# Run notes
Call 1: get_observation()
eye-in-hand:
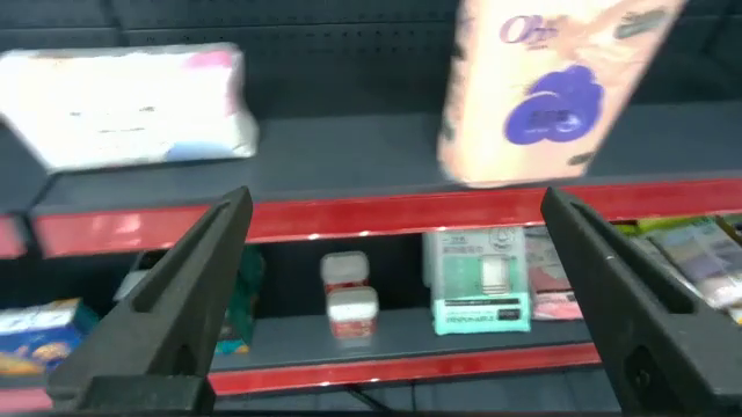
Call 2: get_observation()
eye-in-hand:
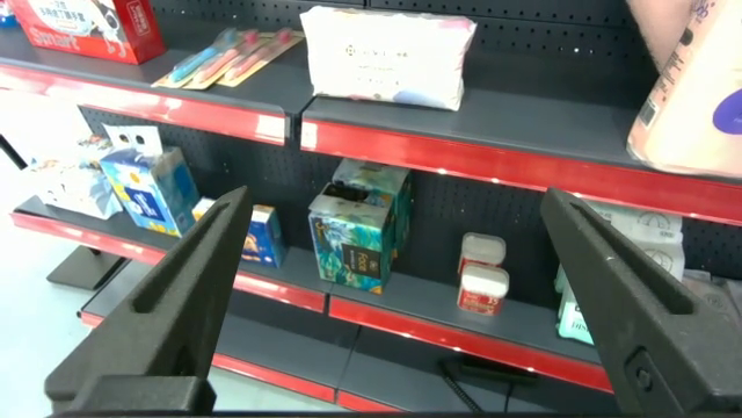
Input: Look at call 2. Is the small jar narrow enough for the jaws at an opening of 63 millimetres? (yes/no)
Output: No.
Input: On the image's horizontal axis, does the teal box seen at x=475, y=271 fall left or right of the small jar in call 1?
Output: right
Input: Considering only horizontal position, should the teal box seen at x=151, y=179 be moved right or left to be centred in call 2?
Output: right
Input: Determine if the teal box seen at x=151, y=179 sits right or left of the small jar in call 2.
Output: left
